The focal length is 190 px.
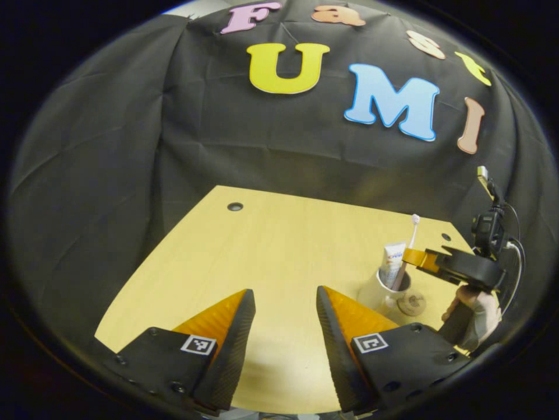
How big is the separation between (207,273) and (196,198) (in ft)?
2.24

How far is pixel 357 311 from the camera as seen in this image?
0.10 m

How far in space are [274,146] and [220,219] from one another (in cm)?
42.3

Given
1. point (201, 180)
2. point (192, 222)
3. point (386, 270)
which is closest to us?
point (386, 270)

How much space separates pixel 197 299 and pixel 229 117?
80.5 centimetres

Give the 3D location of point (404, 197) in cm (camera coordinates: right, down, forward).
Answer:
(59.8, -7.0, 73.9)

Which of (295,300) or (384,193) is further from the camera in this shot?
(384,193)

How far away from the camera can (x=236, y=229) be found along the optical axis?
1.865ft

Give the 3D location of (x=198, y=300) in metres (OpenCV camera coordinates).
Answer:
(-0.174, 0.217, 0.322)

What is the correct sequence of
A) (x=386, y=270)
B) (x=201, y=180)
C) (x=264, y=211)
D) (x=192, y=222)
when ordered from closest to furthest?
(x=386, y=270) < (x=192, y=222) < (x=264, y=211) < (x=201, y=180)

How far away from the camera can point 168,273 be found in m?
0.37

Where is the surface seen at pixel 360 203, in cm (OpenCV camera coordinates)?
(38.0, -3.6, 80.5)

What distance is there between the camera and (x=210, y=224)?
579 mm

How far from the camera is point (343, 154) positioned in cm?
72.1

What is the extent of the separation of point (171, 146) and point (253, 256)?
2.733ft

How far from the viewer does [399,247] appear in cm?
30.5

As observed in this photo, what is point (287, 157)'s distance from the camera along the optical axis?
0.78m

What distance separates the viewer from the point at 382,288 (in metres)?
0.29

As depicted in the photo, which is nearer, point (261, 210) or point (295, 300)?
point (295, 300)

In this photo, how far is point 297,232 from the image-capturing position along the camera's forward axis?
0.58 meters

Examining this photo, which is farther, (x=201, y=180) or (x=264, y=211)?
(x=201, y=180)

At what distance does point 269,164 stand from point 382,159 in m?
0.51

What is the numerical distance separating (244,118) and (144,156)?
1.741 ft
